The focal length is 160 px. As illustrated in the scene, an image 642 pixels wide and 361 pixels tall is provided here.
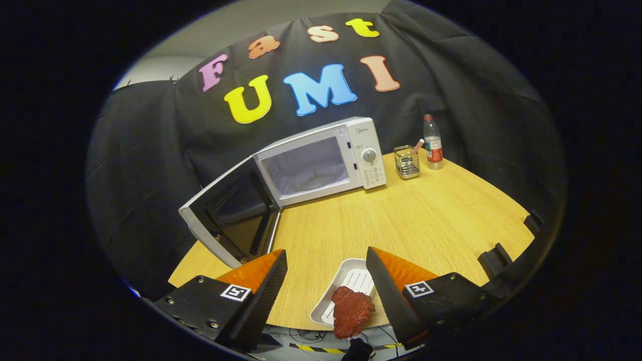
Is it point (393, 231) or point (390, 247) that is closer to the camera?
point (390, 247)

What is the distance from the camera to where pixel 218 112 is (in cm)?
76.1

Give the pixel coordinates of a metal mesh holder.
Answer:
[407,161]

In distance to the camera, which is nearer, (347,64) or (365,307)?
(365,307)

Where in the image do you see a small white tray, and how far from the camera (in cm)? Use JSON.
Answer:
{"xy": [351, 278], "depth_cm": 23.2}

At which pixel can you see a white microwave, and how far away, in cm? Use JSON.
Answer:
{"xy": [363, 150], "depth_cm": 44.2}

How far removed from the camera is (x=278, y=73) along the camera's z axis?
0.690m

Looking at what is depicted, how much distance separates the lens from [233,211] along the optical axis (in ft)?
0.962

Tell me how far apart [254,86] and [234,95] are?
136 millimetres

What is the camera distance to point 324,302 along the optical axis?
7.18 inches

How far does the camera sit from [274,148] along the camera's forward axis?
1.506 feet

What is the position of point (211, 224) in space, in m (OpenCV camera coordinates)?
(-0.183, 0.070, 0.212)

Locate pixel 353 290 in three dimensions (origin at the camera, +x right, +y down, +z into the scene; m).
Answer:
(0.043, 0.187, 0.207)

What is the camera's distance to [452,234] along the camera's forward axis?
23.3 centimetres

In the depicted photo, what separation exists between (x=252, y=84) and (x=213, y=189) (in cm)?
87.3

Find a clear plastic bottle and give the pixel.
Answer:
(433,143)

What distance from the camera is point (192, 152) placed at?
817 millimetres

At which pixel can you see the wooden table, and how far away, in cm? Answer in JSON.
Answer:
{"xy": [426, 215], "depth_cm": 31.1}

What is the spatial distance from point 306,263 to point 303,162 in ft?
1.249

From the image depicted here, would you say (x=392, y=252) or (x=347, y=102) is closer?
(x=392, y=252)

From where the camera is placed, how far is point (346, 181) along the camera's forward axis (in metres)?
0.529

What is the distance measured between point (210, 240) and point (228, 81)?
1082 mm
